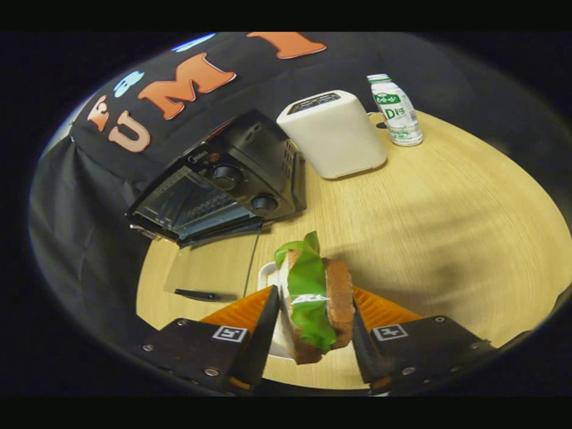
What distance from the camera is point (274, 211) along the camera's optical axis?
28.9 centimetres

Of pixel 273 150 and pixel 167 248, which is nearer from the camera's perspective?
pixel 273 150

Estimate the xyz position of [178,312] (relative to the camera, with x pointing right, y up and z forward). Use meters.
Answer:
(-0.254, -0.246, 0.339)

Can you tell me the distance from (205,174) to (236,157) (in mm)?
50

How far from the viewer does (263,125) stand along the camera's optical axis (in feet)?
1.03

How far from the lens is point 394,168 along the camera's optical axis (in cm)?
29.3

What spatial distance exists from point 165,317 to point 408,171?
2.132ft

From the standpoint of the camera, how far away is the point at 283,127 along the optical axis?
0.888 feet

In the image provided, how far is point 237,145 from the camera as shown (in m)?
0.23

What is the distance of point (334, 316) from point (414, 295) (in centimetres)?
13.0

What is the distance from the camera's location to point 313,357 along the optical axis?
87mm

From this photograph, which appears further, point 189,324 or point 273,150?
point 273,150

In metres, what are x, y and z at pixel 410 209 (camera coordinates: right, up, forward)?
(0.168, 0.010, 0.227)

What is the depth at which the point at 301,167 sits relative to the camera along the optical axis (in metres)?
0.41

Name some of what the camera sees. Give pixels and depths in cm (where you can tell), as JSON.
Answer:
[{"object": "round wooden table", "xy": [448, 238], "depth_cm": 17.2}, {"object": "dark handle", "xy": [196, 294]}, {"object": "black toaster oven", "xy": [234, 179], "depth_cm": 22.7}, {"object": "green label", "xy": [386, 99], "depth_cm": 26.7}, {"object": "small white plate", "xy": [263, 276]}, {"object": "white pop-up toaster", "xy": [335, 135], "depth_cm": 26.1}]

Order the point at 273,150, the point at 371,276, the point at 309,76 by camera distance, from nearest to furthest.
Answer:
1. the point at 371,276
2. the point at 273,150
3. the point at 309,76

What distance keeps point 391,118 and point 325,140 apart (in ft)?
0.55

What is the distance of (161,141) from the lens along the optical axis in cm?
66.7
